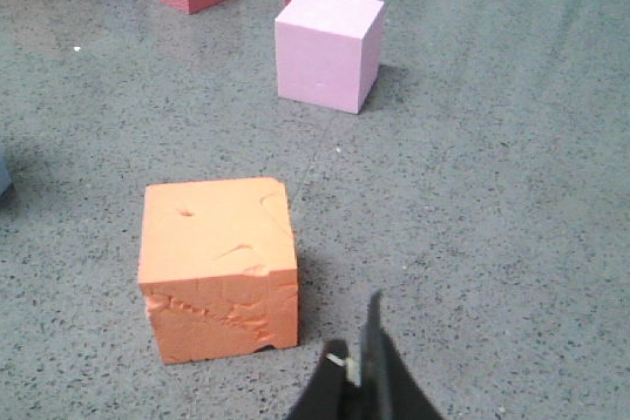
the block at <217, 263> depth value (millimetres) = 238
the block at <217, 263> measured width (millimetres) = 62
